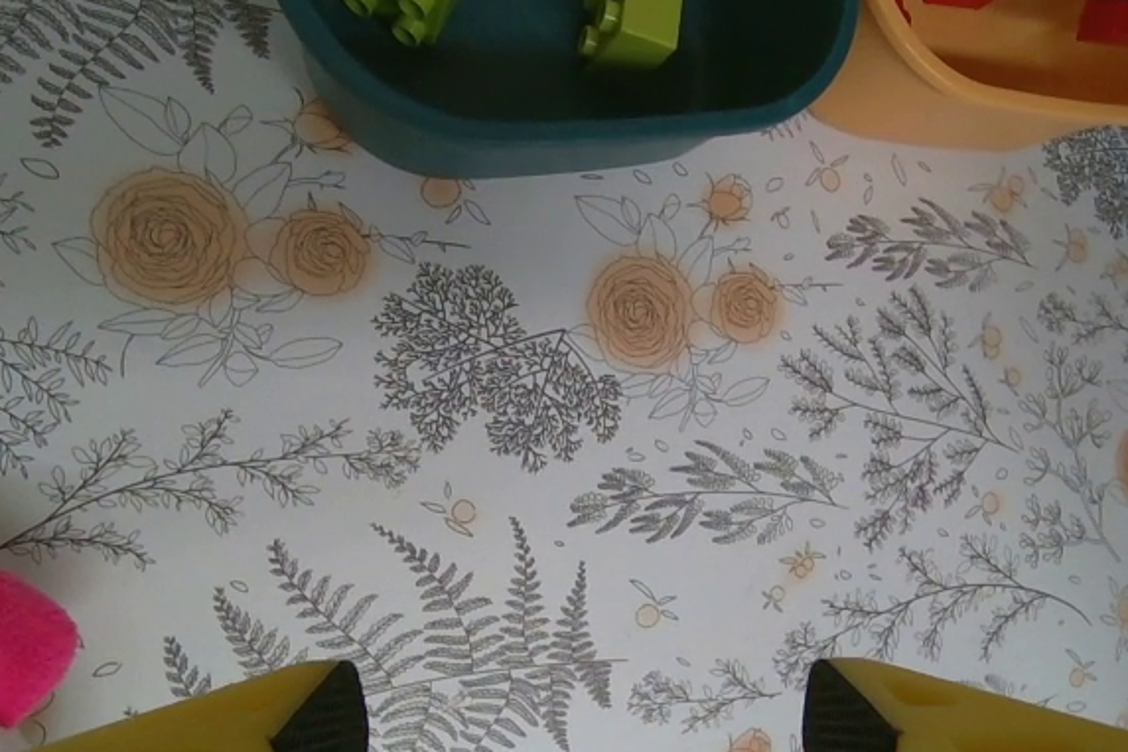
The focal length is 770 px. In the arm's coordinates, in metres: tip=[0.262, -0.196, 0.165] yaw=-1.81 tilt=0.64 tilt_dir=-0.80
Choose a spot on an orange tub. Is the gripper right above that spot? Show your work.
Orange tub: at (979, 62)
Where the gripper would land: (400, 564)
Offset right in the picture ≈ 0.237 m
Offset up in the picture ≈ 0.196 m
Picture right, in the arm's axes = (cos(yaw), sin(yaw)) = (cos(-1.81), sin(-1.81)) = (-0.237, -0.972)
Picture up, in the arm's axes = (-sin(yaw), cos(yaw)) = (0.972, -0.237)
Move = offset right · picture right + offset up · picture up = 0.237 · (-0.237, -0.972) + 0.196 · (0.972, -0.237) = (0.134, -0.277) m
Target = tip + move = (0.262, -0.196) + (0.134, -0.277) = (0.396, -0.473) m
Length of the move = √(0.134² + (-0.277)²) = 0.308 m
Lined up (within 0.02 m)? 0.308 ≥ 0.02, so no
